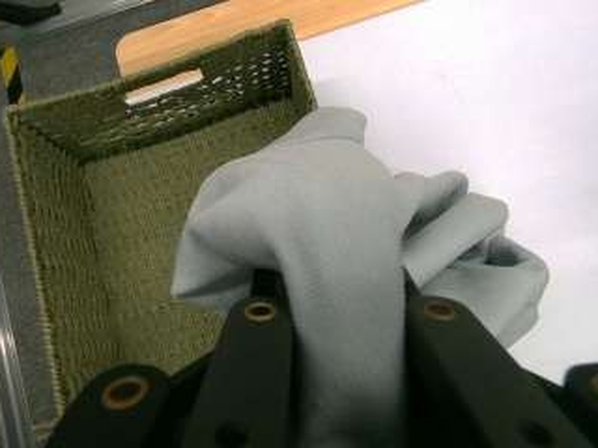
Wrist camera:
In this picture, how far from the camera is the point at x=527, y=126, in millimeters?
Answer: 447mm.
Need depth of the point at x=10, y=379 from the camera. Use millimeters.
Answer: 1027mm.
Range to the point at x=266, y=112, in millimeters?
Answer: 445mm.
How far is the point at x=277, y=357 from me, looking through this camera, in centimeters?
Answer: 6.4cm.
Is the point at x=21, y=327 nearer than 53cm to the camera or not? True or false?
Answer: False.
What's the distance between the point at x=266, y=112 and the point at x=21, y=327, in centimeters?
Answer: 101.6cm.
